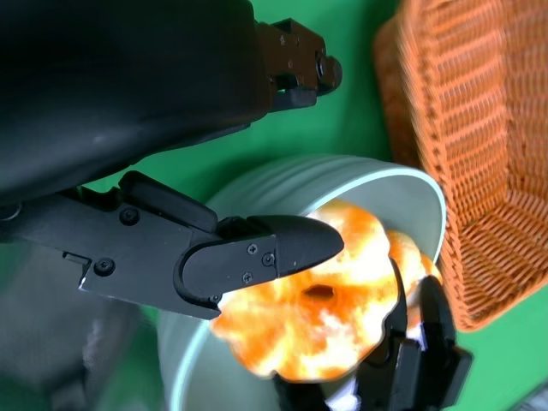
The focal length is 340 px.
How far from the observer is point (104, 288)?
0.097 m

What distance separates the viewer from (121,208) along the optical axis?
0.097 meters

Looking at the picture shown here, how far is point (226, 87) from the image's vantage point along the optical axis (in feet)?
0.287

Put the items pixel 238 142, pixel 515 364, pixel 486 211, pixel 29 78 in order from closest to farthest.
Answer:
1. pixel 29 78
2. pixel 238 142
3. pixel 486 211
4. pixel 515 364

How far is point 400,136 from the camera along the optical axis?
0.265 meters

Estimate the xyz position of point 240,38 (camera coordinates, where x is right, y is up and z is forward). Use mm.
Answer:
(-11, 46, 91)

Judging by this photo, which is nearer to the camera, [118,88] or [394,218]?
[118,88]

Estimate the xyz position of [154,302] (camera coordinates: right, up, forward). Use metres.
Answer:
(-0.040, -0.031, 0.107)

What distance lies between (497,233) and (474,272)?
0.055 meters

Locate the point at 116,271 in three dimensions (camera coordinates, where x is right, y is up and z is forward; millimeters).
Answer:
(-48, -19, 99)

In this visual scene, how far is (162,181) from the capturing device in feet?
0.801

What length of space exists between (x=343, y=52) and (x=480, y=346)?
463mm

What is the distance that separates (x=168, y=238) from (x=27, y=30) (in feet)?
0.206

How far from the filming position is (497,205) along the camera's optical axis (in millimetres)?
358

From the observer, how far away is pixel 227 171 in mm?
257

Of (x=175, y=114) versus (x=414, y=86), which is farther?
(x=414, y=86)

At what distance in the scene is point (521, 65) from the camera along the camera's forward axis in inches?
11.32

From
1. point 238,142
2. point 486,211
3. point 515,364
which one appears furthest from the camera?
point 515,364

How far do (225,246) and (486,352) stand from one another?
0.542 meters

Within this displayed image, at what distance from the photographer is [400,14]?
0.570 feet

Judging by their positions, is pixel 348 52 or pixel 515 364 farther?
pixel 515 364

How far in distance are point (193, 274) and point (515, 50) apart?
0.328 m
